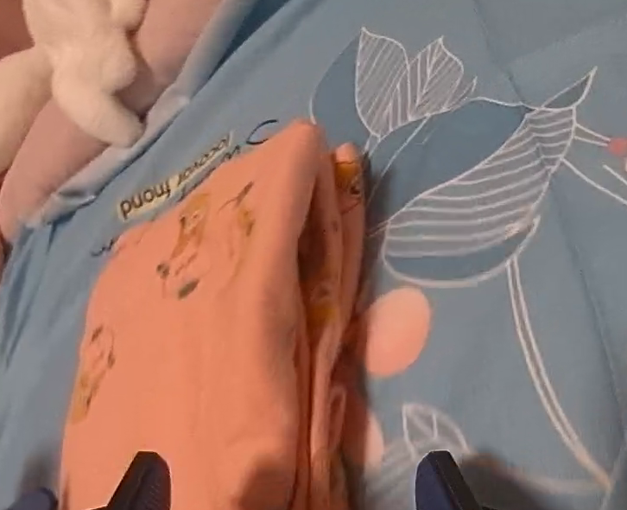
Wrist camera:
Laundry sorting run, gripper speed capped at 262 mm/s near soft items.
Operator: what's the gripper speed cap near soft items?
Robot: 262 mm/s
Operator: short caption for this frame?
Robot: Folded orange cloth on blue leaf-print fabric
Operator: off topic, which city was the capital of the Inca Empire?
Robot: Cusco
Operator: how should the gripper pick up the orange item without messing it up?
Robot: Grip all the layers together and lift slowly so it doesn't unfold.
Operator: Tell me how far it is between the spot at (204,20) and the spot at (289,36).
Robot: 8.6 cm
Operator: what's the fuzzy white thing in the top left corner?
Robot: It looks like part of a soft plush toy.
